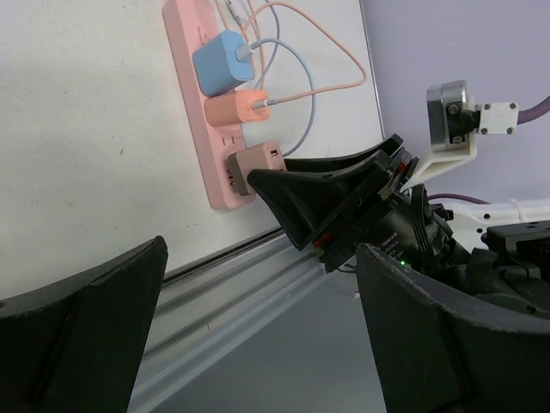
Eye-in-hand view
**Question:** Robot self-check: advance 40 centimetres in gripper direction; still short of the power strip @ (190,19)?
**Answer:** No.

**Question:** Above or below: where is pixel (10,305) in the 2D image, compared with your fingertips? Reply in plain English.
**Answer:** Pixel (10,305) appears below the fingertips in the 2D image.

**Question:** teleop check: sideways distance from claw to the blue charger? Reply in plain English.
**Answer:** It's 4 centimetres left.

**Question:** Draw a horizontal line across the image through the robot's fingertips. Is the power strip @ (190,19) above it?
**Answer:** Yes.

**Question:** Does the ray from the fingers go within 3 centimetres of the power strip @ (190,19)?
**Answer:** No.

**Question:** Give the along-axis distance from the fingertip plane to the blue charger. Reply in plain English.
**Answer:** Roughly 19 centimetres.

